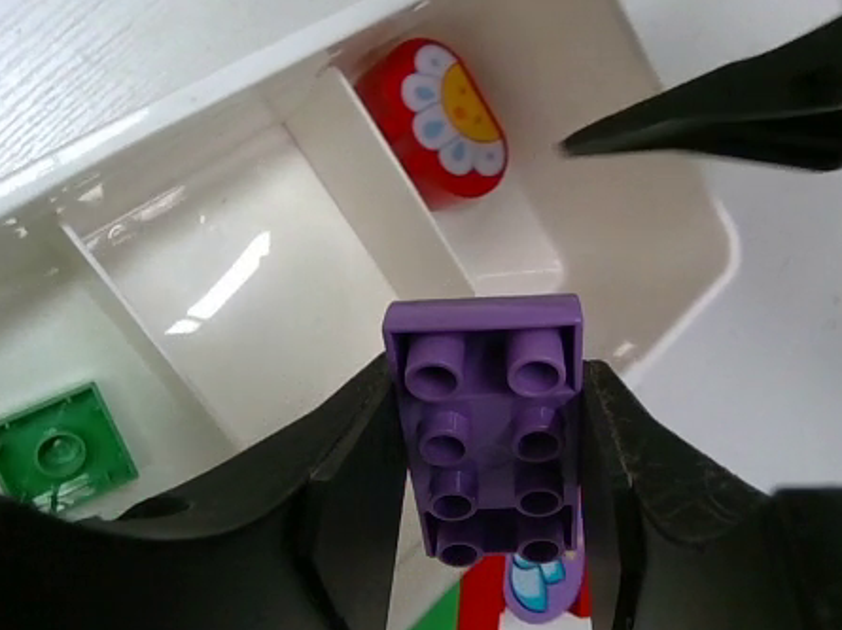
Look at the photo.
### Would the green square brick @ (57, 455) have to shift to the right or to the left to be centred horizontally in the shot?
right

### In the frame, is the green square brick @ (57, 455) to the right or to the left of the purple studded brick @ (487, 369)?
left

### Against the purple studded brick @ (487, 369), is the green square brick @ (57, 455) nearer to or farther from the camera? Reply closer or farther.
farther

